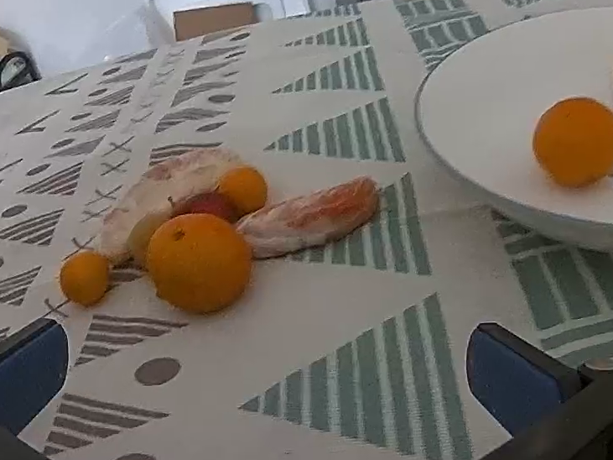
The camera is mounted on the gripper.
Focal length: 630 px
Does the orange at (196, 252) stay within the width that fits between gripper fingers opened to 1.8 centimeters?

No

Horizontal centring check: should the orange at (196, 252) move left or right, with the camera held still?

right

